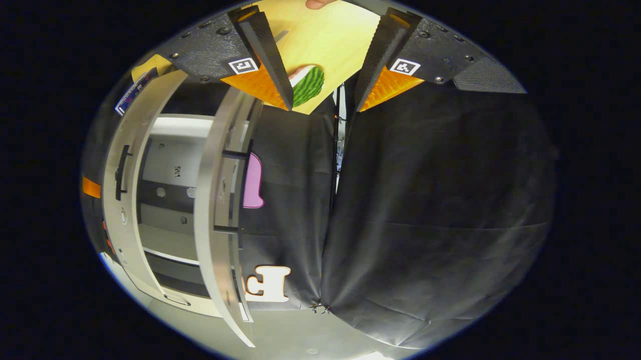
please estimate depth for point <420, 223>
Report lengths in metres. 0.384 meters
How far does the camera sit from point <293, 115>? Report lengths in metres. 0.809 meters
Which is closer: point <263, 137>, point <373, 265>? point <373, 265>
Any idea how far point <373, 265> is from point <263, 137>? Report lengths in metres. 0.784 meters
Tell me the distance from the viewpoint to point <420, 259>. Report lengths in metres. 0.346 meters
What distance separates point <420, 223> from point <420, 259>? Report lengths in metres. 0.129 meters
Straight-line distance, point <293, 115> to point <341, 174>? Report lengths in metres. 0.453 meters
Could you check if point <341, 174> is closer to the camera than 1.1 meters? yes
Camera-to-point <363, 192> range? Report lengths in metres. 0.586 meters
